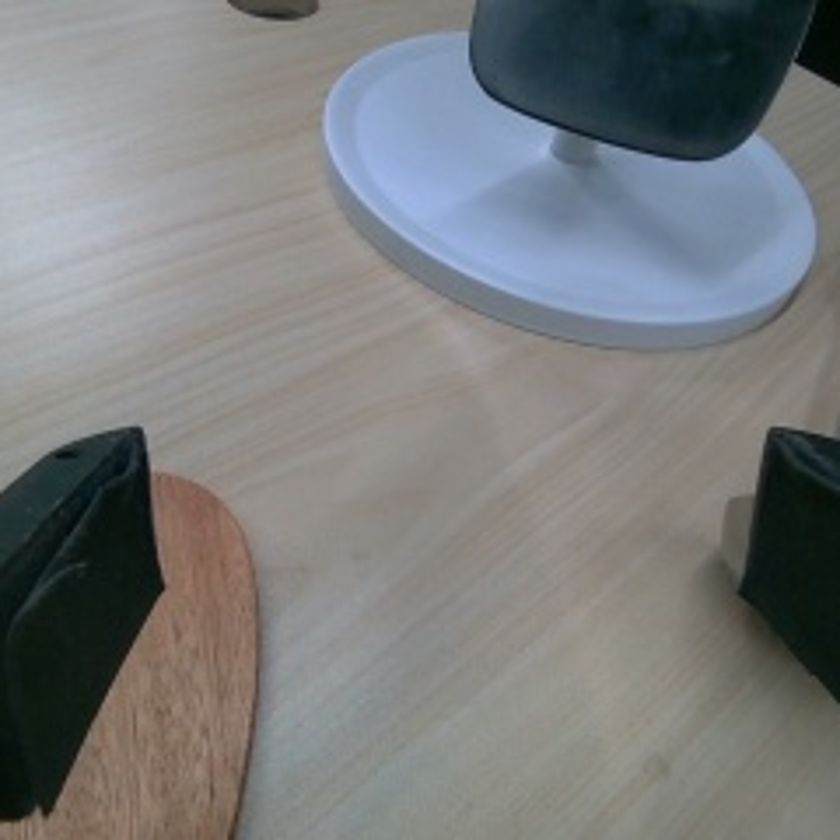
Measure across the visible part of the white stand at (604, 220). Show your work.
Real span ~ 19.0 cm
Endpoints: (328, 121), (792, 287)
Apparent span = sqrt((792 - 328)**2 + (287 - 121)**2) = 493 px
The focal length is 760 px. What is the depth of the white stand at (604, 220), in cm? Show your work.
Distance from the camera = focal length * real span / apparent span = 760 * 19.0 / 493 = 29.3 cm
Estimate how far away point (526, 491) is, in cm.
21.8
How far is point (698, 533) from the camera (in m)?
0.217
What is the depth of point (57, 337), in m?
0.229
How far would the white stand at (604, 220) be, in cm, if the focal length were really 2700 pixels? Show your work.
Distance from the camera = focal length * real span / apparent span = 2700 * 19.0 / 493 = 104.1 cm
